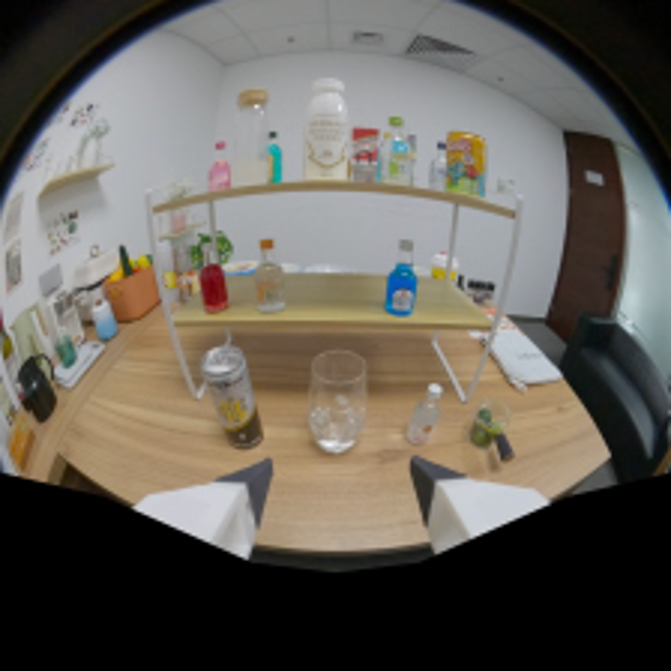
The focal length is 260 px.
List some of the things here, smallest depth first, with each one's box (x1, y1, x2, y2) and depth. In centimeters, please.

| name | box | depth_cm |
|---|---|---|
| glass jar with cork lid | [231, 87, 270, 189] | 23.1 |
| white bottle | [303, 78, 347, 180] | 23.6 |
| clear drinking glass | [309, 350, 368, 452] | 27.4 |
| small clear bottle | [267, 132, 282, 183] | 31.6 |
| small clear bottle | [255, 240, 285, 312] | 31.8 |
| white bottle | [407, 383, 443, 446] | 31.8 |
| blue bottle | [386, 240, 416, 318] | 32.0 |
| small clear bottle | [428, 141, 446, 192] | 32.3 |
| glass with green limes | [470, 401, 509, 446] | 32.4 |
| red bottle | [201, 243, 228, 312] | 33.1 |
| wooden two-tier shelf | [147, 180, 521, 401] | 38.1 |
| small clear bottle | [174, 246, 192, 303] | 68.1 |

